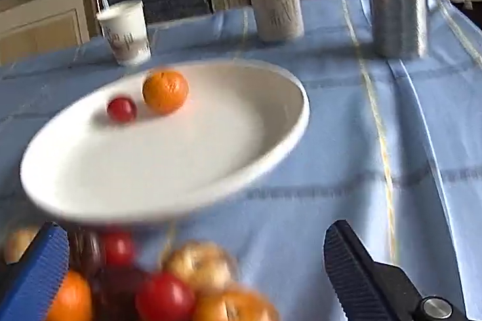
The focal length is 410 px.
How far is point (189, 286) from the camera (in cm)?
19.7
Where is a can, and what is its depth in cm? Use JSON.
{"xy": [278, 6], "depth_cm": 50.4}
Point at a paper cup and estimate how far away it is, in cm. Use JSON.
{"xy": [127, 32], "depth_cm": 57.4}
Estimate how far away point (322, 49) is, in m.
0.49
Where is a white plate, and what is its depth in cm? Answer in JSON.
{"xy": [170, 160], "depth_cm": 34.9}
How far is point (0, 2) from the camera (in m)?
1.50
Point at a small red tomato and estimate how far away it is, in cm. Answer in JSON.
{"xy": [122, 109], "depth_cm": 41.5}
